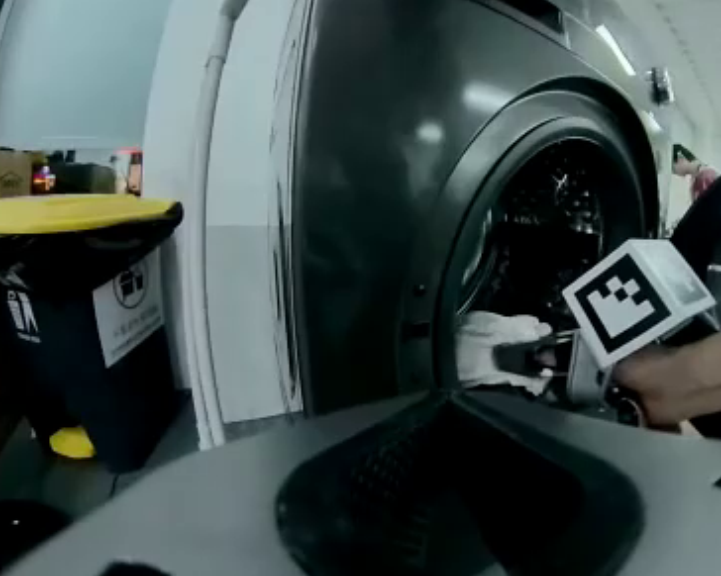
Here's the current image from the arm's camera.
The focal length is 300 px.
> What's the depth to point (640, 365)? Answer in millimeters.
Around 153 mm.
> State how much farther from the camera point (252, 135) is than the machine at (387, 125). Answer in millimeters.
Around 615 mm.
> Which of these is closer to the viewer: point (171, 337) or point (523, 28)?
Point (523, 28).
> Report the depth difference of point (240, 143) with respect to point (638, 323). Answer in millimeters.
Around 627 mm.
